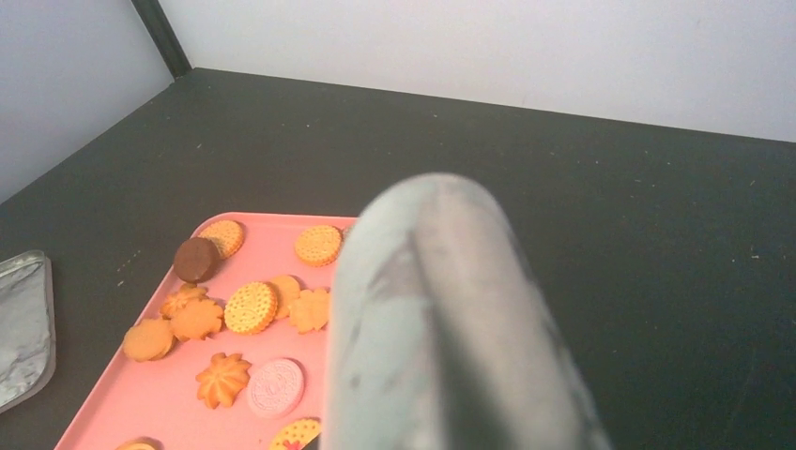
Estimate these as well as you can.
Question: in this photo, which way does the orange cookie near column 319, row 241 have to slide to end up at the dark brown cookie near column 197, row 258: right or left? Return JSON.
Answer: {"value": "left"}

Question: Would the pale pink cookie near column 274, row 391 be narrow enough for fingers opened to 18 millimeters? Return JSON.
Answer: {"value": false}

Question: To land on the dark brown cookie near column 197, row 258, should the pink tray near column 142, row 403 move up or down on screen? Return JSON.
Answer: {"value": "up"}

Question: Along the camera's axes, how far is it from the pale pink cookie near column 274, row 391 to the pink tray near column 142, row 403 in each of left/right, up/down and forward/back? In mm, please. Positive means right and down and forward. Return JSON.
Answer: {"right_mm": -108, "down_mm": 15, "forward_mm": 10}

